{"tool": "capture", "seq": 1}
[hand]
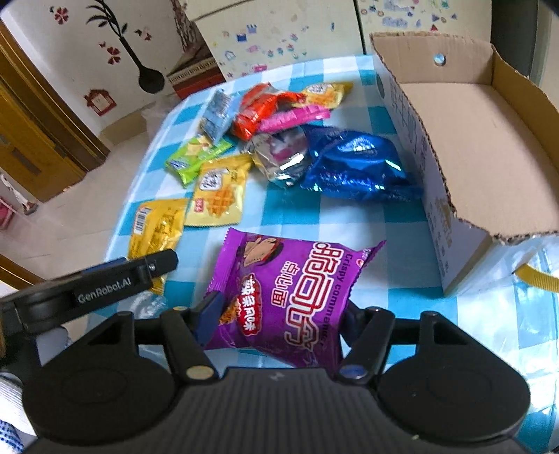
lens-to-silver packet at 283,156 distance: 9.3 inches
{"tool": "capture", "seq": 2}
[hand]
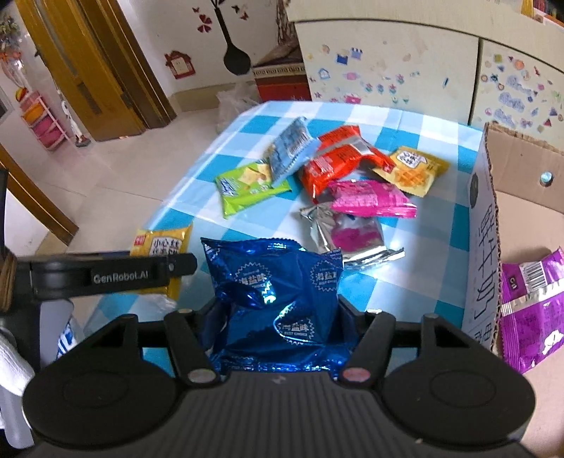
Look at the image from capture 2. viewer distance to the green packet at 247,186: 11.5 inches
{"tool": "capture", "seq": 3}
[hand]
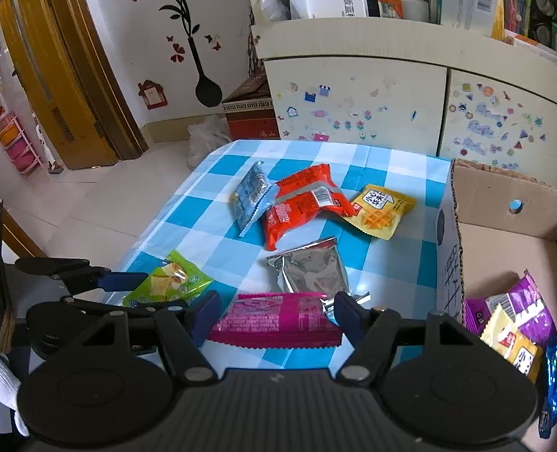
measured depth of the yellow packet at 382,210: 10.7 inches
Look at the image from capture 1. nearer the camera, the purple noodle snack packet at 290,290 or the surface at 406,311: the purple noodle snack packet at 290,290
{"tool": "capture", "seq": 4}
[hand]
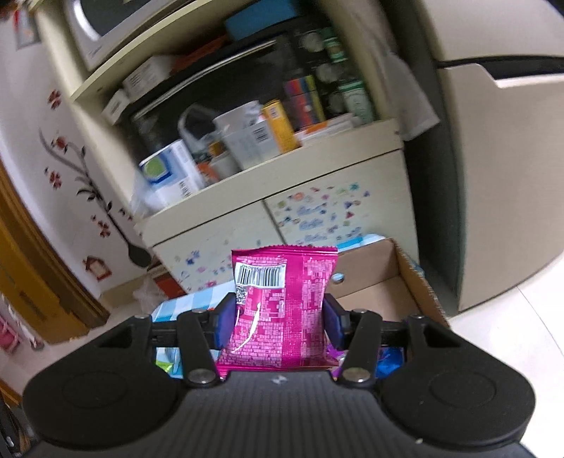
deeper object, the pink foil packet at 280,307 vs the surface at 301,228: the surface at 301,228
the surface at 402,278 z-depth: 13.9 inches
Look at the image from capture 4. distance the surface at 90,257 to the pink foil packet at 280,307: 54.8 inches
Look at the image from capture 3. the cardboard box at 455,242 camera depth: 6.9 inches
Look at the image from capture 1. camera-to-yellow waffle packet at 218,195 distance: 10.1 inches
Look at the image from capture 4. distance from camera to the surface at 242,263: 5.1 inches
